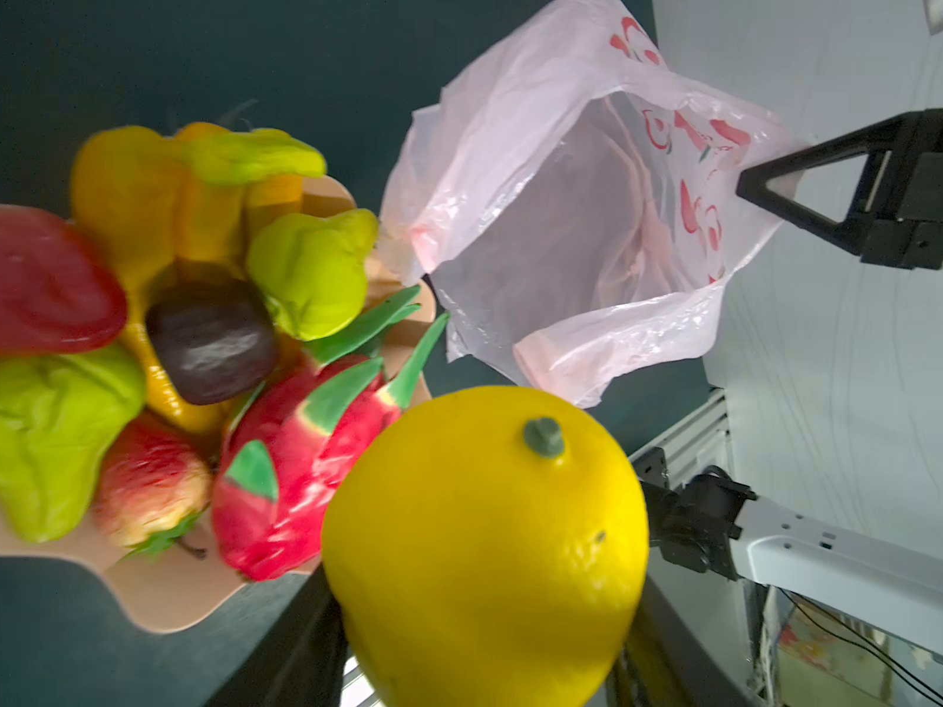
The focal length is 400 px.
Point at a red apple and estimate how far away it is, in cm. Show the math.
Location: (12, 281)
Opposite edges: (18, 206), (18, 354)
Apparent size = 354 - 206 = 148 px
True size ≈ 5.8 cm
Depth = focal length × true size / apparent size = 400 × 5.8 / 148 = 15.7 cm
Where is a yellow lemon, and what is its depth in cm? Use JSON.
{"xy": [484, 552], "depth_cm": 6.2}
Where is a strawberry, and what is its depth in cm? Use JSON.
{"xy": [151, 484], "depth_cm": 19.5}
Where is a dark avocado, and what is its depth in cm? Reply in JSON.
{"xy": [210, 340], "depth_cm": 18.8}
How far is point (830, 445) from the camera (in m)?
0.580
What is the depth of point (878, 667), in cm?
62.0
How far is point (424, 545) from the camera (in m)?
0.064
